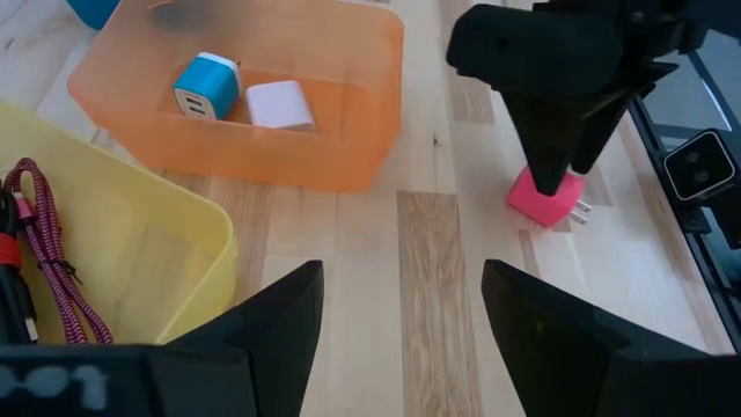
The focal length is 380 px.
Say whether the blue cube located at [207, 86] is left of the gripper.
Options: Yes | No
Answer:
Yes
left or right of the gripper, the pale cube located at [280, 104]?
Options: right | left
Answer:
left
how far is the orange bin located at [266, 153] off the gripper centerline, left or right?
Options: 3 in left | 3 in right
Answer:
3 in left
How far forward of the tool tip is the pale cube located at [280, 104], along the tool axis?
Options: 5 in | 7 in
Answer:
7 in
For alignment with the blue cube located at [207, 86], how much vertical motion in the tool frame does the gripper need?
Options: 2 in down | 2 in up
Answer:
2 in up
how much further forward from the gripper tips to the blue cube located at [207, 86]
Options: 7 in | 16 in | 11 in
Answer:
7 in
